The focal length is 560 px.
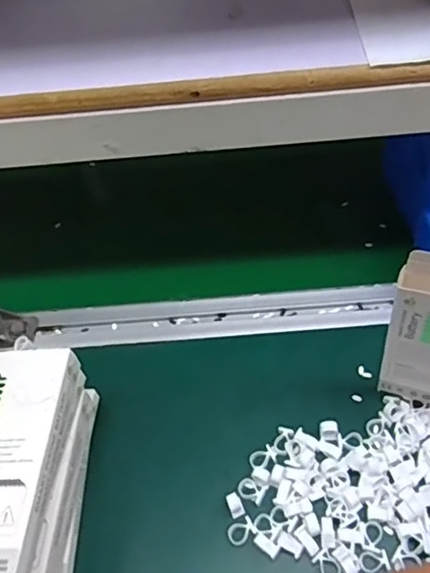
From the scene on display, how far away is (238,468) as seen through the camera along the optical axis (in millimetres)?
415

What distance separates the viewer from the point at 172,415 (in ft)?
1.46

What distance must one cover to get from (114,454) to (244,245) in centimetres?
32.3

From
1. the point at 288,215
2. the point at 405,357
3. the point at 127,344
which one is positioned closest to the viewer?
the point at 405,357

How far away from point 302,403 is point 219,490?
0.09 metres

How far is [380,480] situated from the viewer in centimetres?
39.1

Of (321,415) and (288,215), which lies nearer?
(321,415)

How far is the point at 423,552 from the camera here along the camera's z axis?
1.208ft

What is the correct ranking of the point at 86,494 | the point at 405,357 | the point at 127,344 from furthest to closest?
the point at 127,344 → the point at 86,494 → the point at 405,357

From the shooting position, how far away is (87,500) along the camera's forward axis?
0.42m

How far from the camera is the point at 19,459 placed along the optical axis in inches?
13.59

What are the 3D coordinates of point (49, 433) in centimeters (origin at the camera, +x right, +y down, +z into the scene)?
(-9.8, 8.6, 35.4)

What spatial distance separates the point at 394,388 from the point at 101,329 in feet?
0.84

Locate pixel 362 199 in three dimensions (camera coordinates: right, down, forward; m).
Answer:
(0.163, -0.097, 0.598)

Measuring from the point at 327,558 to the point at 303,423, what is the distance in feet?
0.29

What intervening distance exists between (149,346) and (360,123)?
0.32 metres

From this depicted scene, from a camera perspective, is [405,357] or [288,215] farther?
[288,215]

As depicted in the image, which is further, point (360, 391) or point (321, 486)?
point (360, 391)

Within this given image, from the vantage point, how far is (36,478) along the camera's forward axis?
33.9 centimetres

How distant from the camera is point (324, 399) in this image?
1.444 feet

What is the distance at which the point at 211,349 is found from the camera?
0.47 metres

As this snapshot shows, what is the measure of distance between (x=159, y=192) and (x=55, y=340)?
0.25 metres

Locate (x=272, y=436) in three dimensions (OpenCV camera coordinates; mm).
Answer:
(44, 109, 425)
